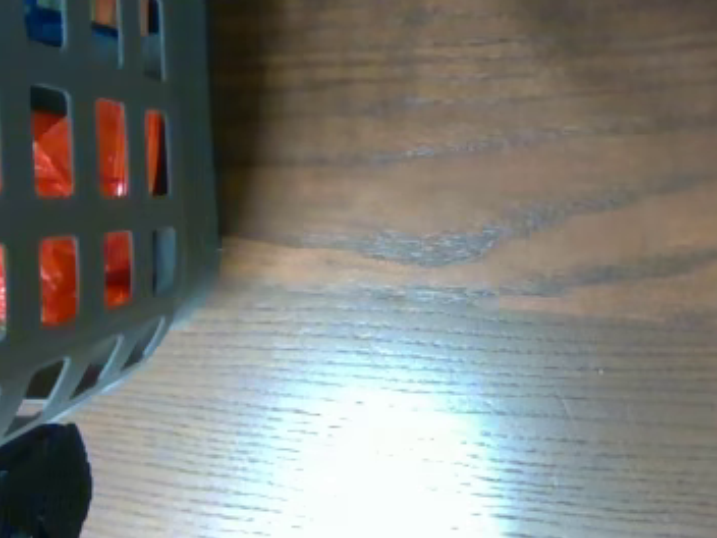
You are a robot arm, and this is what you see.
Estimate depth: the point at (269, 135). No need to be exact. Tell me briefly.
That's 0.25 m.

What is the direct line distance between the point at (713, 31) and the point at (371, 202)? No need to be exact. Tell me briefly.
Approximately 0.13 m.

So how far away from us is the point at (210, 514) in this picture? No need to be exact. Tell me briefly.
0.28 m from the camera.

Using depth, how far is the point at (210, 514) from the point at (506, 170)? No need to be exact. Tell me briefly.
Around 0.18 m.

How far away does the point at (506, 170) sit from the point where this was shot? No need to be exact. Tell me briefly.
About 0.22 m from the camera.

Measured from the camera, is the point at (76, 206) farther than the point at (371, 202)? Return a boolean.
False

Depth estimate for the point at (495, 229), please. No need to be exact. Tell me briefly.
Roughly 0.22 m.

